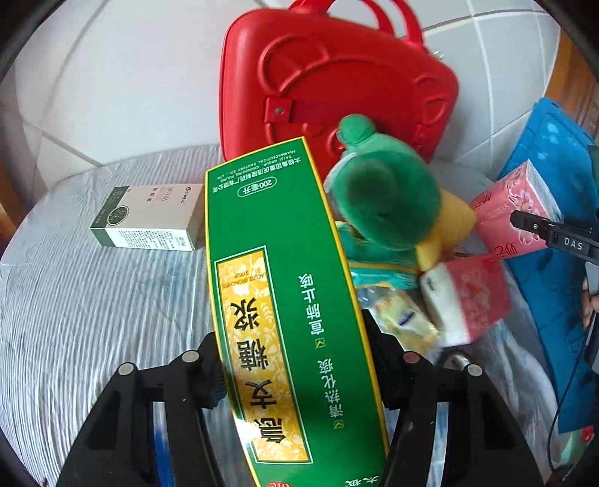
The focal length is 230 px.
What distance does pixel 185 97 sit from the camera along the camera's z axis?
0.288m

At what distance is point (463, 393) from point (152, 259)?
330 mm

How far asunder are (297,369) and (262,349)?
1.4 cm

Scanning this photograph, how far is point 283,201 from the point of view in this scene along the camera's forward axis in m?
0.095

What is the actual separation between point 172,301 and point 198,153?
29.4 centimetres

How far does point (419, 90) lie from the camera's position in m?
0.195

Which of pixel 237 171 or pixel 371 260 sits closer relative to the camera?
pixel 237 171

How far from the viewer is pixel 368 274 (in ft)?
0.698

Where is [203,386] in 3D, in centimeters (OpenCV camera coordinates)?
(-3.3, 4.6, 6.6)

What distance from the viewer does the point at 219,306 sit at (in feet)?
0.278

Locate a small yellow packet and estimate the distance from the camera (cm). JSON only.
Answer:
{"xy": [401, 315], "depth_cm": 22.4}

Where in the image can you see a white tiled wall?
(131,75)

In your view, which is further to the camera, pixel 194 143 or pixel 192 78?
pixel 194 143

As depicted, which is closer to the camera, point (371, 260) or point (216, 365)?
point (216, 365)

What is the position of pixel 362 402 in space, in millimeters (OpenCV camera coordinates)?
(21, 49, 63)

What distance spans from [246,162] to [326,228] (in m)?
0.055

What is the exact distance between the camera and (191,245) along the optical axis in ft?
0.877

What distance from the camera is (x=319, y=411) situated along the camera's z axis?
0.064 m

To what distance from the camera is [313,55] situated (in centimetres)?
16.7

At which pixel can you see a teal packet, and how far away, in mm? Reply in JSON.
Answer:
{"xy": [378, 270], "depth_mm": 212}

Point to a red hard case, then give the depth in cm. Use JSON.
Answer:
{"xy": [337, 90], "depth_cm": 19.3}
